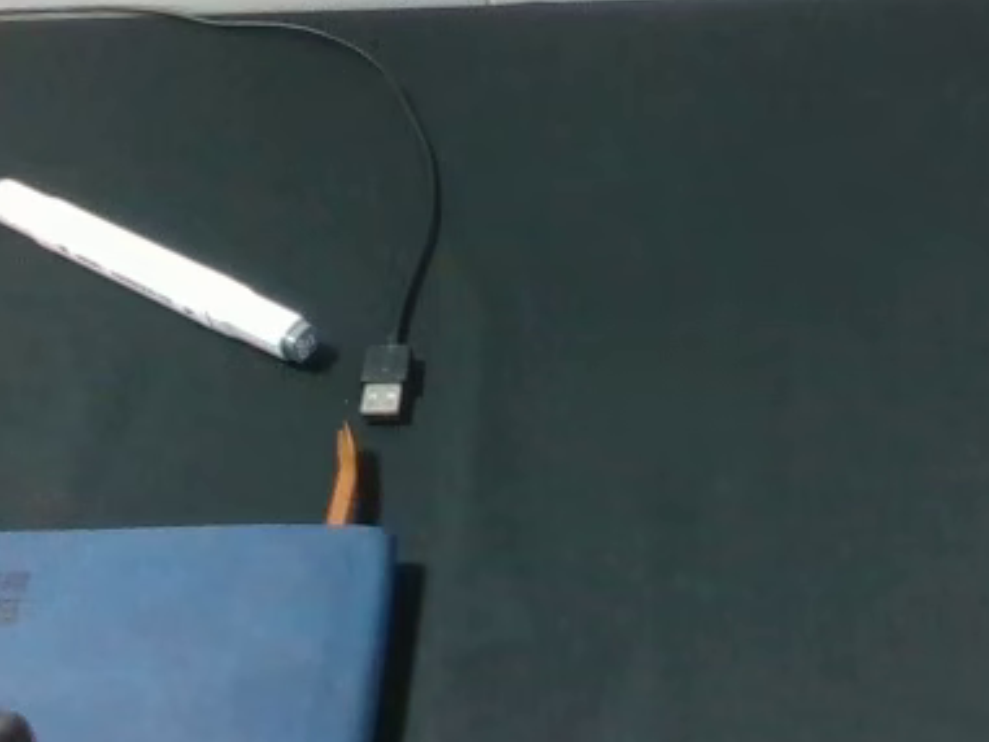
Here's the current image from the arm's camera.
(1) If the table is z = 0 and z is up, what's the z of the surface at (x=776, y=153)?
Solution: Its height is 0.0 inches.
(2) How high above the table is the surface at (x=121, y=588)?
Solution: It's 0.8 inches up.
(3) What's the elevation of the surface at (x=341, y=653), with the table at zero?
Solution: Its height is 0.8 inches.
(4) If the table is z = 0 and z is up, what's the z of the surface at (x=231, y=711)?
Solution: Its height is 0.8 inches.
